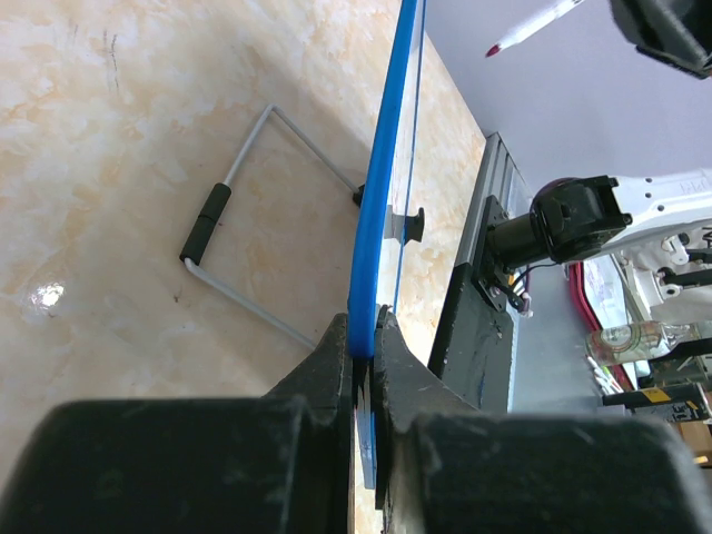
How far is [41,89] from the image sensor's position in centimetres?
19.6

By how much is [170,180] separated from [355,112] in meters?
0.230

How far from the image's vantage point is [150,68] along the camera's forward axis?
0.806 feet

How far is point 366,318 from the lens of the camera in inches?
4.00

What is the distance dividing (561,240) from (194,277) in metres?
0.406

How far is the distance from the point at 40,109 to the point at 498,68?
2.284ft

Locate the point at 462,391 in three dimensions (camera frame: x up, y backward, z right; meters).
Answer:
(-0.115, -0.405, 0.094)

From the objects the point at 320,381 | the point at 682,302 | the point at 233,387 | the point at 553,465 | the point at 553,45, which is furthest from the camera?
the point at 682,302

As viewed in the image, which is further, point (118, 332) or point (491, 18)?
point (491, 18)

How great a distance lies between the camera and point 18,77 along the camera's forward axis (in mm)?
190

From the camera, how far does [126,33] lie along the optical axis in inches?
9.45

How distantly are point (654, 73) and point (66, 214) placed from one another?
0.790 m

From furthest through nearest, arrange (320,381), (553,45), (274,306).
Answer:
(553,45)
(274,306)
(320,381)

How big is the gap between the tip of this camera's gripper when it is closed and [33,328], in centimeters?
12.9

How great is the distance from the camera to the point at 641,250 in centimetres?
149.7

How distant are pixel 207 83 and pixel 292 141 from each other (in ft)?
0.237

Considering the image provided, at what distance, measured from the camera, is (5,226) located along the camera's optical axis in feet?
0.556

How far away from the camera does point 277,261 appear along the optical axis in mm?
278

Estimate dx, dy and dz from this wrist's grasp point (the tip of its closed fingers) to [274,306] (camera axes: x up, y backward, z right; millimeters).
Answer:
(-4, -116, -54)

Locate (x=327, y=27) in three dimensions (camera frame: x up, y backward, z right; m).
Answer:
(0.236, -0.424, -0.033)

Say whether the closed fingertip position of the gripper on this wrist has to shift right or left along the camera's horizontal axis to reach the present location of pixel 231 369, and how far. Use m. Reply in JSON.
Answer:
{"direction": "left", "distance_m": 0.069}

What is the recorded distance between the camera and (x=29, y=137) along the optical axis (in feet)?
0.610

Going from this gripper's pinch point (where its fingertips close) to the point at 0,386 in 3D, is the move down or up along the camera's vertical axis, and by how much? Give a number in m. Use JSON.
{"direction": "down", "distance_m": 0.023}

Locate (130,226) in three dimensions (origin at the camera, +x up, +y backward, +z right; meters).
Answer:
(0.020, -0.209, -0.112)

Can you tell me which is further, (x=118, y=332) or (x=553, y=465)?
(x=118, y=332)

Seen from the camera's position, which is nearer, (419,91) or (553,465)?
(553,465)
